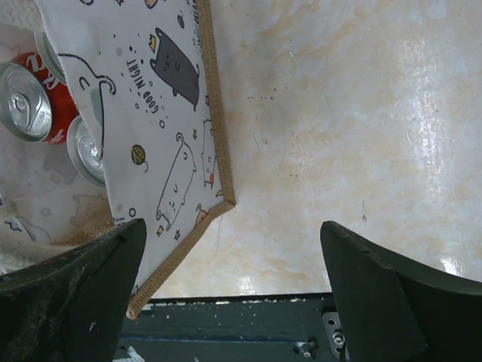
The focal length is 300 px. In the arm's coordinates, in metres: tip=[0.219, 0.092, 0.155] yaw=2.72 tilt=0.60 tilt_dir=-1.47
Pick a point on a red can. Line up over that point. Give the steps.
Red can: pixel (39, 111)
Where the gripper would land: (284, 153)
Error right in the picture ~ -0.148 m
Error up in the picture ~ 0.047 m
Picture right, in the arm's axes = (cos(yaw), sin(yaw)) = (cos(2.72), sin(2.72)) = (-0.912, 0.409)
Picture up, in the arm's axes = (-sin(yaw), cos(yaw)) = (-0.409, -0.912)
Move = error right * picture right + error up * picture up = -0.148 * (-0.912, 0.409) + 0.047 * (-0.409, -0.912) = (0.116, -0.103) m
Target = tip + move = (0.219, 0.092) + (0.116, -0.103) = (0.335, -0.011) m
Length of the move = sqrt(0.116**2 + (-0.103)**2) = 0.155 m
Lined up before the move (within 0.02 m)? 0.155 >= 0.02, so no
